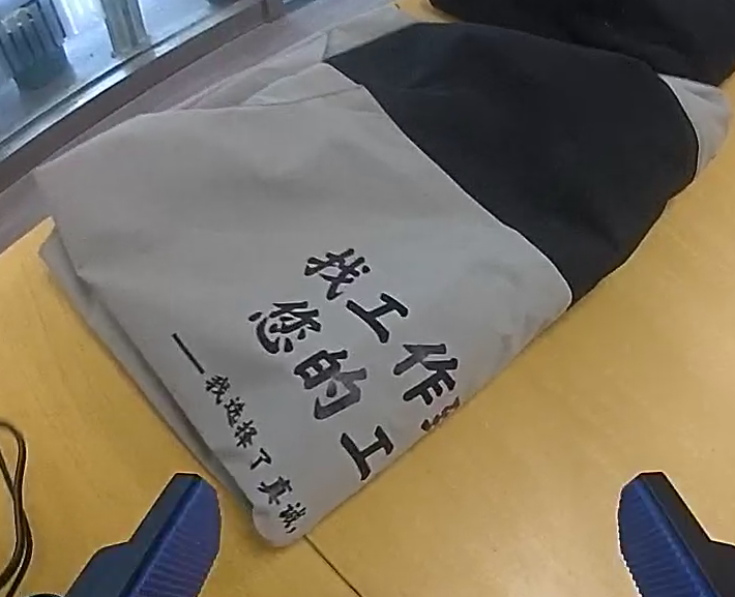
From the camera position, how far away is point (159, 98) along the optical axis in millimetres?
1433

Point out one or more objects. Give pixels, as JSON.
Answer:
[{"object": "grey-and-black jacket", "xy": [348, 212]}]

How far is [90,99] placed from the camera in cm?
133.7

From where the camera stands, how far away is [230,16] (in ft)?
4.790

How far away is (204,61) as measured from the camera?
1.484m
